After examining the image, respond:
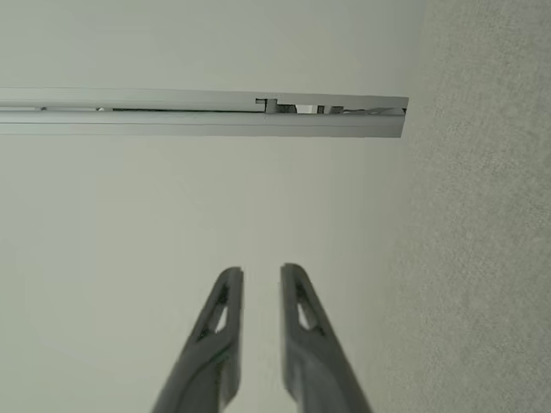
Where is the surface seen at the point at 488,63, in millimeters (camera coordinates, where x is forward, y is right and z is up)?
(256, 128, 87)

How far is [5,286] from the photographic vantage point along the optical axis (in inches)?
25.94

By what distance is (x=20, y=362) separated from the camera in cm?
74.1

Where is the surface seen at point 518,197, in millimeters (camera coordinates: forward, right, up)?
(218, 124, 5)

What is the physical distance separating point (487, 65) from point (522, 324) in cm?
15.1

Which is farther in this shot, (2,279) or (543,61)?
(2,279)

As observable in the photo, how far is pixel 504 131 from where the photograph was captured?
0.769 ft

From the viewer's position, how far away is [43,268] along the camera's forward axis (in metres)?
0.653

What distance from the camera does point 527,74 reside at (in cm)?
21.7

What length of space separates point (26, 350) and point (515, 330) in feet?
2.621

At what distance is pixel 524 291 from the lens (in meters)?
0.208

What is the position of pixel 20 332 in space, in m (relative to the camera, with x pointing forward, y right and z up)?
(0.709, -0.454, -0.224)

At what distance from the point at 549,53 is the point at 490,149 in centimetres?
6.2

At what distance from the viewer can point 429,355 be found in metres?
0.315

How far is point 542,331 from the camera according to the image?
19.4 cm

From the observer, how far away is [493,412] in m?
0.228

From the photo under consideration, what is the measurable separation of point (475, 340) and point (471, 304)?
0.83 inches

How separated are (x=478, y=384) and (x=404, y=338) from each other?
129 millimetres

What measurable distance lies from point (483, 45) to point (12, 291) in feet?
2.416
